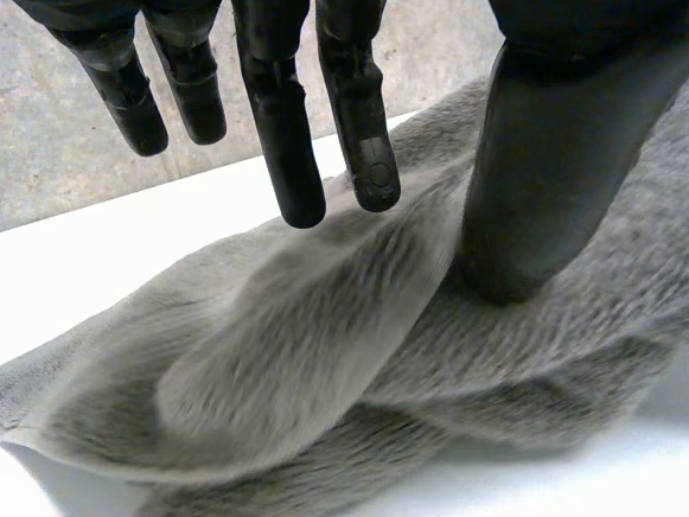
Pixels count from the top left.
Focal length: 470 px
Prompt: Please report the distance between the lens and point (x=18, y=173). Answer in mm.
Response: 528 mm

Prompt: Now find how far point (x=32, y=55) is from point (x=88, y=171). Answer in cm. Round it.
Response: 13 cm

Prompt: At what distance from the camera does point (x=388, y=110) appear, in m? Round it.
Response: 0.84 m

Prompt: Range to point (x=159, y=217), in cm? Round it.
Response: 50 cm

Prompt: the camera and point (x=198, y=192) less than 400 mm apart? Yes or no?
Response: no

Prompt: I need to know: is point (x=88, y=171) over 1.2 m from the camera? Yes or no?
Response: no

